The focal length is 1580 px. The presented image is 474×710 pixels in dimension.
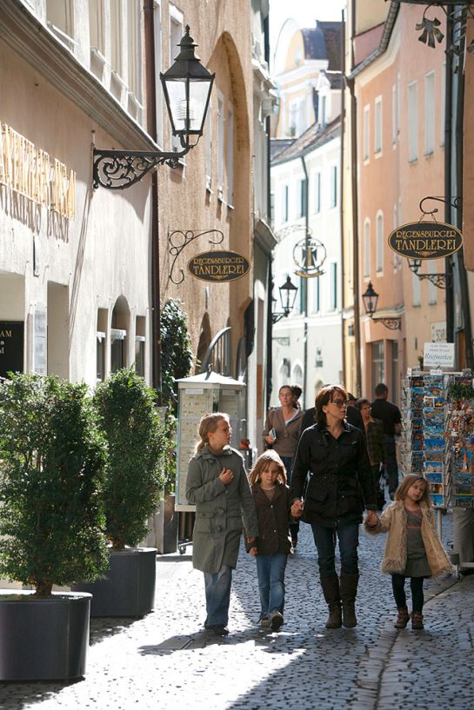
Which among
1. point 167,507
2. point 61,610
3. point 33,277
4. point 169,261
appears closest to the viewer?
point 61,610

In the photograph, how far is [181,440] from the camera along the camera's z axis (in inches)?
639

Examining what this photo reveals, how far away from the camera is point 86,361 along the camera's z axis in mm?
14648

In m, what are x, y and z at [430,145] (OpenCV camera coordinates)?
(4.31, -4.68, 35.38)

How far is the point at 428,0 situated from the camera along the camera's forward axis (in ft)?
34.5

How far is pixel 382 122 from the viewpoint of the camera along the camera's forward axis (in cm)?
4384

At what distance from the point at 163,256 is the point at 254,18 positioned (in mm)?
12925

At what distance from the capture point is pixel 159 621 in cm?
1146

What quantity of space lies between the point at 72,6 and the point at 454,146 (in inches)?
601

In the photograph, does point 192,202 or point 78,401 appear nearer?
point 78,401

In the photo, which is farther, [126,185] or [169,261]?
[169,261]

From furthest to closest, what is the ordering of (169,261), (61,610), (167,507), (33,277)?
(169,261) → (167,507) → (33,277) → (61,610)

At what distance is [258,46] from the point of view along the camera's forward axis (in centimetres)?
3266

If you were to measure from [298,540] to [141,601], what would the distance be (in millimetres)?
6821

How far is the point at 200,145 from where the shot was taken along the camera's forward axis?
23719 mm

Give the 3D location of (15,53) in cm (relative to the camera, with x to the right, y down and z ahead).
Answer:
(-161, -219, 1150)

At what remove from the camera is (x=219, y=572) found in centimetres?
1095

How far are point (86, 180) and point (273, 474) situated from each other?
4.36 m

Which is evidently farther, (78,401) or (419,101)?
(419,101)

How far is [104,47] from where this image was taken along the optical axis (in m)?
16.0

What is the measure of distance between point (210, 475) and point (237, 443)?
21.8 feet

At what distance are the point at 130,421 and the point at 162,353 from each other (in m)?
8.32

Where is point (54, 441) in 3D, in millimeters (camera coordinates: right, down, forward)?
(-1041, 496, 9023)
